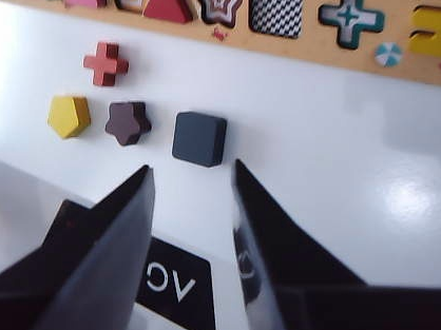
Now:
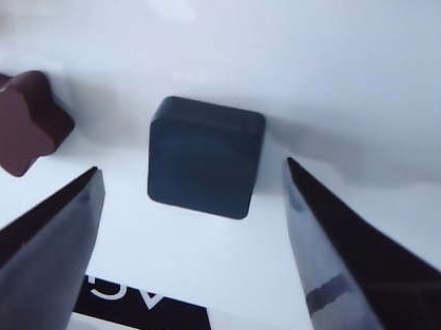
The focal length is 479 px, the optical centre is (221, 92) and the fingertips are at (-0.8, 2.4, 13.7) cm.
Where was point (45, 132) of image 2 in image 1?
[138, 123]
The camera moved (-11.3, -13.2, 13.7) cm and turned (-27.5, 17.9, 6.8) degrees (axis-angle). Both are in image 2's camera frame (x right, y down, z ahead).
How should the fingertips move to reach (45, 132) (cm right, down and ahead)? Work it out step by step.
In image 1: (138, 123)
Lens distortion: small
Without the rotation = (138, 123) rotated by (27.5, -17.9, -6.8) degrees = (-60, -109)
Shift in y = -109 - 132 = -241 px
Pixels from centre = -109 - 92 = -201 px
Depth = (focal length · move down - pixels from centre · move ahead) / shift = (479 · (-13.2) - (-201) · 13.7) / (-241) = (-6322.8 - (-2753.7)) / (-241) = -3569.1 / (-241) = 14.8 cm
Right of the camera = (x - centre x) · depth / focal length = (45 - 221) · 14.8 / 479 = -5.4 cm
Down from the camera = (y - centre y) · depth / focal length = (132 - 92) · 14.8 / 479 = 1.2 cm
From the fingertips = (right, down, depth) - fingertips = (-5.4, 1.2, 14.8) - (-0.8, 2.4, 13.7) = (-4.6, -1.2, 1.1) cm
If I closed now, would that point be between the fingertips? no
